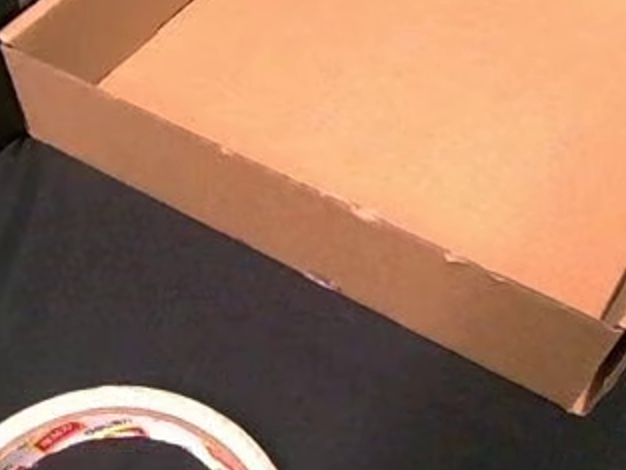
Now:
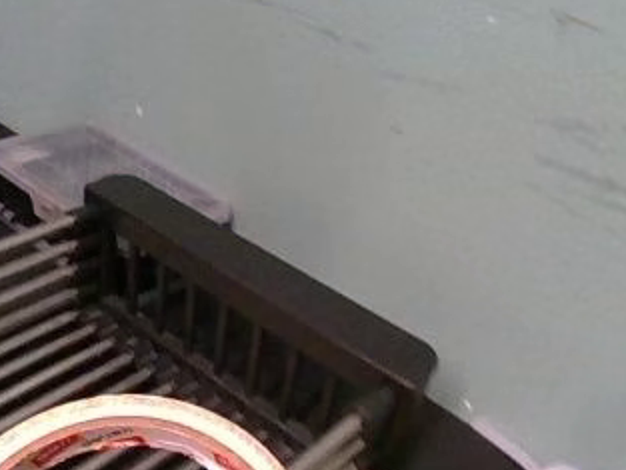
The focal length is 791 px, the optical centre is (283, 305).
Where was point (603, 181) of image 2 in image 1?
out of view
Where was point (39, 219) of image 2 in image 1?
out of view
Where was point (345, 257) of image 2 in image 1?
out of view
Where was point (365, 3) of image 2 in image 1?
out of view
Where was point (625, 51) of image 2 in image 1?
out of view
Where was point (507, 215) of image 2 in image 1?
out of view
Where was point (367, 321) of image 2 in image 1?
out of view
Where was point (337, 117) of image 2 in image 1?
out of view
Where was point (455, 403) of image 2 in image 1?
out of view
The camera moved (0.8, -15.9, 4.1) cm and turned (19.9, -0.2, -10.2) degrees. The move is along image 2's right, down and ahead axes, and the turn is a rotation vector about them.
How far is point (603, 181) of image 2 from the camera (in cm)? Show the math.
In image 1: out of view, so can't triangulate
Estimated depth: about 33.4 cm
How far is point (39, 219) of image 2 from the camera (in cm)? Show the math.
In image 1: out of view, so can't triangulate
Estimated depth: about 51.8 cm
